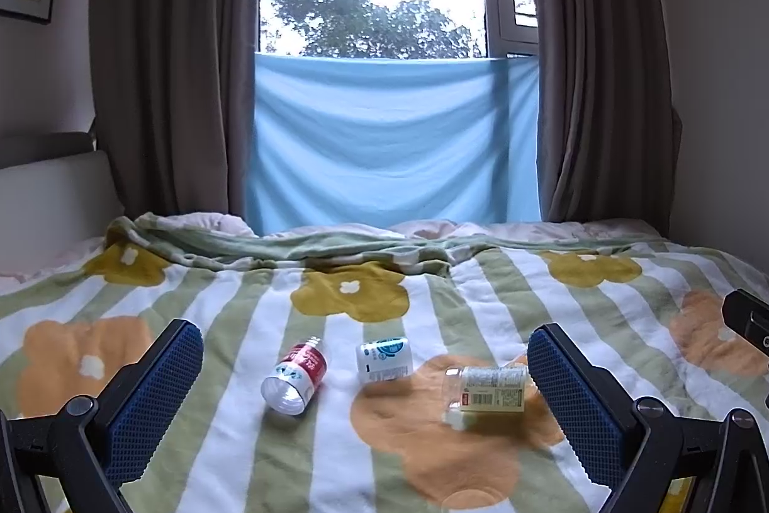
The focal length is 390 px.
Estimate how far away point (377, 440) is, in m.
0.433
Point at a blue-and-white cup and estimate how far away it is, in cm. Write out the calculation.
Location: (383, 360)
Edge pixels: (356, 365), (412, 356)
Size in the image = sqrt((412 - 356)**2 + (365 - 356)**2) = 57 px
Real size ~ 8.2 cm
Depth = focal length * real size / size in the image = 390 * 8.2 / 57 = 56.1 cm
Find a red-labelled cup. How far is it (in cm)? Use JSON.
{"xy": [298, 377], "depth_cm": 49.2}
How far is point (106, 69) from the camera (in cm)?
112.0
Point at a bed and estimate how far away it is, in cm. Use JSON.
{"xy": [342, 489], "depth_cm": 35.4}
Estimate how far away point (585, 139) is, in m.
1.264
